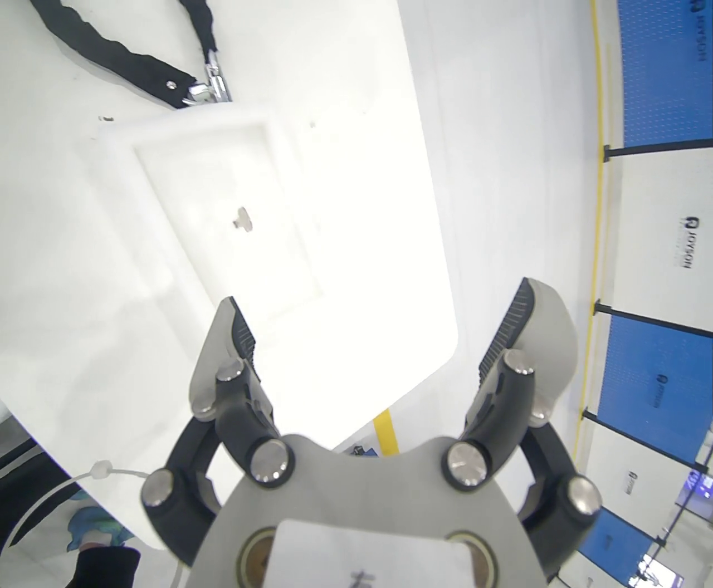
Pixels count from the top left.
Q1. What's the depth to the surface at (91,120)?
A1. 22.4cm.

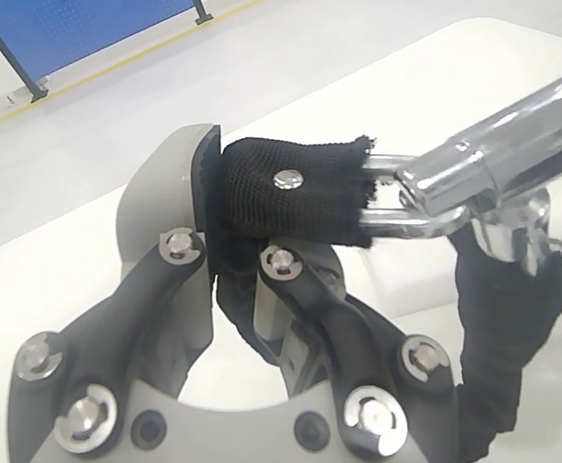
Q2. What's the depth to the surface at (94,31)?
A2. 267.9cm.

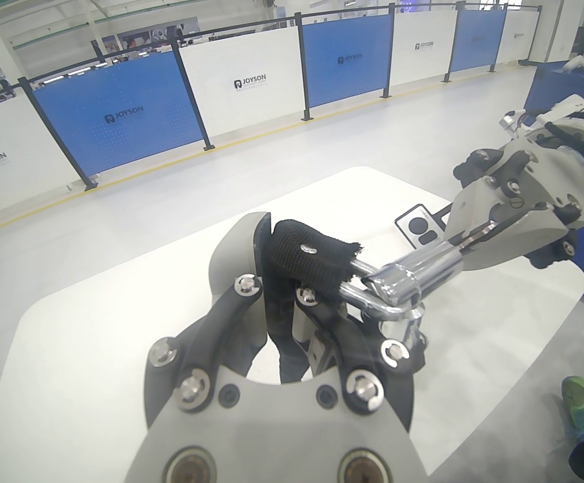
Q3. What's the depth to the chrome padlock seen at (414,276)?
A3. 9.7cm.

